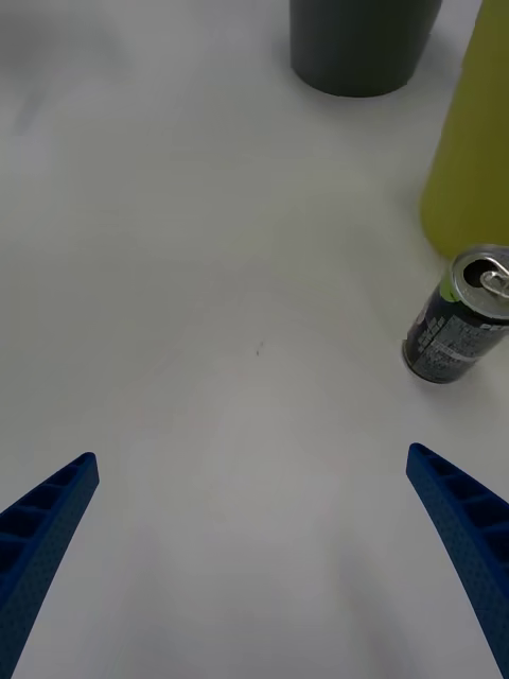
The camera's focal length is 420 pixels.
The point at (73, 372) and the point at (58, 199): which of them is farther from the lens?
point at (58, 199)
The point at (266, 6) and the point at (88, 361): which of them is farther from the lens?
point at (266, 6)
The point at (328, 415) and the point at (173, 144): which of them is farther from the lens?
point at (173, 144)
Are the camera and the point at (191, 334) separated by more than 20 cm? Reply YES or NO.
YES.
